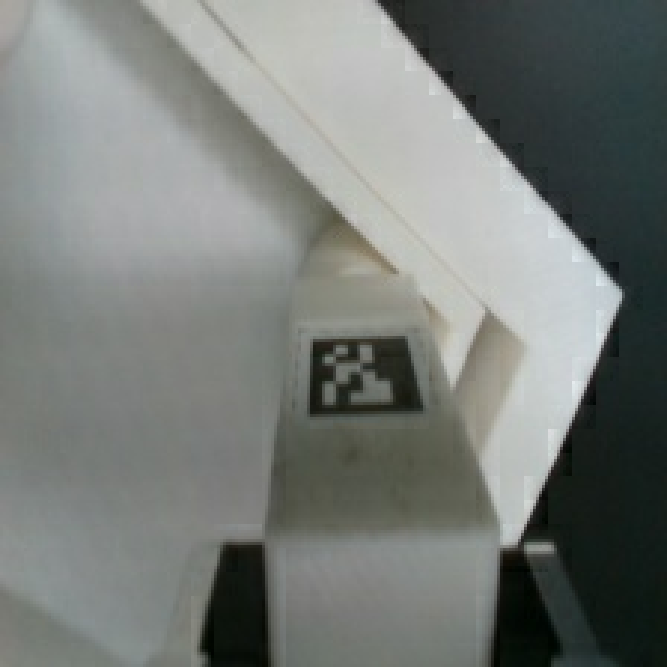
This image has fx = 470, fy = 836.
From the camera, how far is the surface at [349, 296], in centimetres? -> 10.1 centimetres
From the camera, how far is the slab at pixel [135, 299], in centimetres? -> 14.5 centimetres
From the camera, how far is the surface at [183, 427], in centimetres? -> 15.5 centimetres
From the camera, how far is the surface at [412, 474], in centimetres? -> 6.7 centimetres
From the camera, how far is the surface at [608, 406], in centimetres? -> 16.8 centimetres
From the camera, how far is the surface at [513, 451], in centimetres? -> 13.7 centimetres
